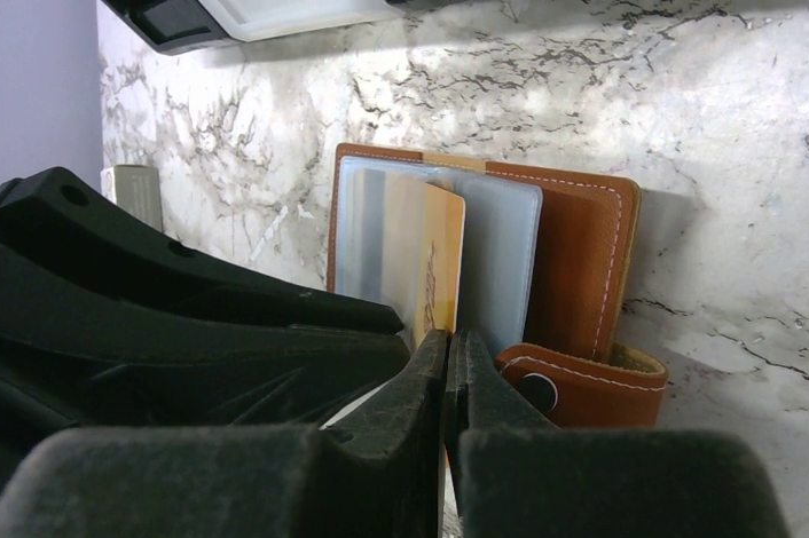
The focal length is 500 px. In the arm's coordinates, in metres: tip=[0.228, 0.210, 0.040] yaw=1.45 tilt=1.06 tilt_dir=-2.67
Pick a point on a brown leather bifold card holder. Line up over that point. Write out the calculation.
Brown leather bifold card holder: pixel (592, 382)
Going straight down, the gripper lands at: (516, 327)
Gap right in the image ≈ 0.050 m
Gap up in the image ≈ -0.003 m
Image right, in the arm's axes = (cos(yaw), sin(yaw)) = (cos(1.45), sin(1.45)) = (0.121, 0.993)
Image up, in the arm's axes = (-sin(yaw), cos(yaw)) = (-0.993, 0.121)
Move = gap right × image right + gap up × image up = 0.050 × (0.121, 0.993) + (-0.003) × (-0.993, 0.121) = (0.009, 0.049) m
New position = tip + move = (0.228, 0.210) + (0.009, 0.049) = (0.237, 0.259) m
Distance to move = √(0.009² + 0.049²) = 0.050 m
Already lined up (within 0.02 m)? 0.050 ≥ 0.02, so no
